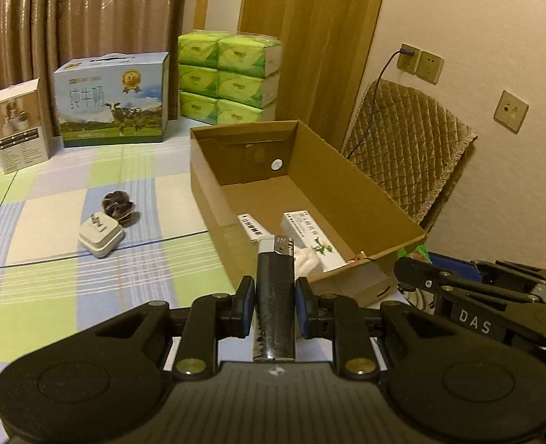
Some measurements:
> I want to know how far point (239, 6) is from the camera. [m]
0.607 metres
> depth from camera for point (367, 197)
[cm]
40.8 centimetres
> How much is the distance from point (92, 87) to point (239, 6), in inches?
16.9 inches
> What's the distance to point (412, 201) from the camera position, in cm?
78.4 centimetres
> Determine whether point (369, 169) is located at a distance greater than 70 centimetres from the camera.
yes
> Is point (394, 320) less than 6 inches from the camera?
yes
